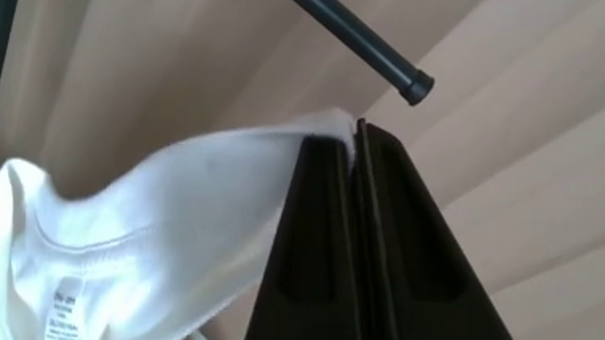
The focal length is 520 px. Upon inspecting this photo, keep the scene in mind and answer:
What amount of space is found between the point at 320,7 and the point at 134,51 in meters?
0.55

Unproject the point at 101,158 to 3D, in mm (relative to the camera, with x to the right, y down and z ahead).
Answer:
(-405, -23, 1046)

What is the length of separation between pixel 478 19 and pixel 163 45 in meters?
0.47

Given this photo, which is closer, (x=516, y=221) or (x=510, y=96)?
(x=510, y=96)

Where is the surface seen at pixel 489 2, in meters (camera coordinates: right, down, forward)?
(0.207, -0.186, 0.568)

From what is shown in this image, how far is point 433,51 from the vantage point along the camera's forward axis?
0.63 meters

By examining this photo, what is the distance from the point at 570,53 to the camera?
580mm

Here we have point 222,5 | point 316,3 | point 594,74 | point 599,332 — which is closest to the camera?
point 316,3

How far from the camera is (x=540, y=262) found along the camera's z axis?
0.84 m

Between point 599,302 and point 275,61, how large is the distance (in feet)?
2.18

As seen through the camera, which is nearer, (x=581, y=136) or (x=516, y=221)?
(x=581, y=136)

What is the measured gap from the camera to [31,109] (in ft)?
3.24

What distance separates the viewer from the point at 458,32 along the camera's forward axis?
601 mm

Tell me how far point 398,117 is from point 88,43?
47.9 cm

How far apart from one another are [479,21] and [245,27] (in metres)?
0.32

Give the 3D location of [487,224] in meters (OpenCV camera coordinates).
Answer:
(0.293, 0.086, 0.817)

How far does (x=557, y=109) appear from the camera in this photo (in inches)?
24.99

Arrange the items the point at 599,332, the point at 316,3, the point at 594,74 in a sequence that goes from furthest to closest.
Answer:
the point at 599,332 > the point at 594,74 > the point at 316,3

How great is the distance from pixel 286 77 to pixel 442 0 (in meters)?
0.25

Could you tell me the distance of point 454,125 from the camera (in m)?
0.71

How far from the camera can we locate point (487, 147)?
714 millimetres

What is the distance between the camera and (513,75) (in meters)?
0.62

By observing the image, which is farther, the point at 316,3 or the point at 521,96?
the point at 521,96
